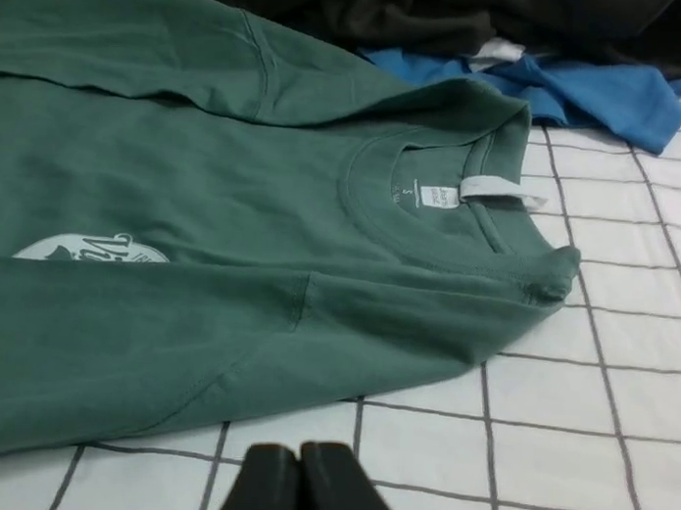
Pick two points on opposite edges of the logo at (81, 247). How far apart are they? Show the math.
True size ≈ 5.8 cm
Edges: (26, 247), (151, 247)
Apparent size = 151 − 26 = 125 px
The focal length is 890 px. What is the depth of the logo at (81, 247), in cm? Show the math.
Distance from the camera = focal length × true size ÷ apparent size = 890 × 5.8 ÷ 125 = 41.3 cm
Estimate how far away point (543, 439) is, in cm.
33.5
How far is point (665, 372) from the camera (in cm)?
37.1
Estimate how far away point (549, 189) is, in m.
0.492
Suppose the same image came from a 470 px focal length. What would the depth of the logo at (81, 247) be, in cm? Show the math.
Distance from the camera = focal length × true size ÷ apparent size = 470 × 5.8 ÷ 125 = 21.8 cm
